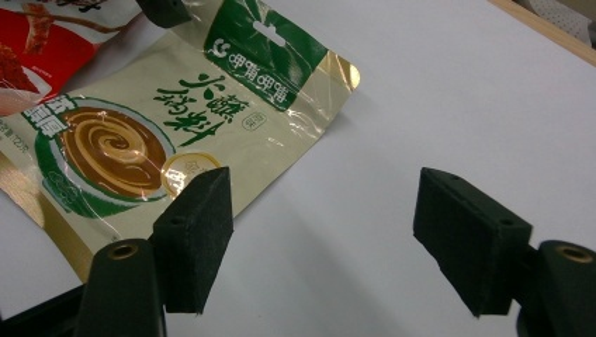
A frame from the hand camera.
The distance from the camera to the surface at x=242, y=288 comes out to 13.6 centimetres.
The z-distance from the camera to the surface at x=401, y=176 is 18.2 centimetres.
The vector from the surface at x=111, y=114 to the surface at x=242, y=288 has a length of 10.9 centimetres.
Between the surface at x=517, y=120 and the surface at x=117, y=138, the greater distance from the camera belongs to the surface at x=517, y=120.
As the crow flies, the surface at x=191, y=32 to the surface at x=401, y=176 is 16.6 centimetres.
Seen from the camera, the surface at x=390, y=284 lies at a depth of 14.7 centimetres.
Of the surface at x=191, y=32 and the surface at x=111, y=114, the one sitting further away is the surface at x=191, y=32.
